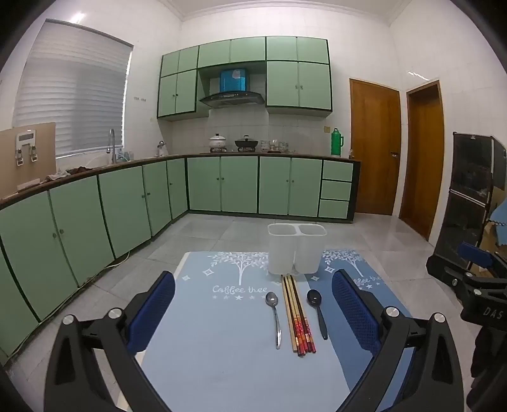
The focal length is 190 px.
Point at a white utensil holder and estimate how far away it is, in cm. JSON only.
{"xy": [303, 239], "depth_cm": 46.2}
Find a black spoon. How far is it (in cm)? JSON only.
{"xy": [314, 298], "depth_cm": 39.1}
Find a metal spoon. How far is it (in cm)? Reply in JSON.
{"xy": [272, 299], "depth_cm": 40.0}
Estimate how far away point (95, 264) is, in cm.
103.3
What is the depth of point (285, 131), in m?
2.479
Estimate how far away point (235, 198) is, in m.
2.358
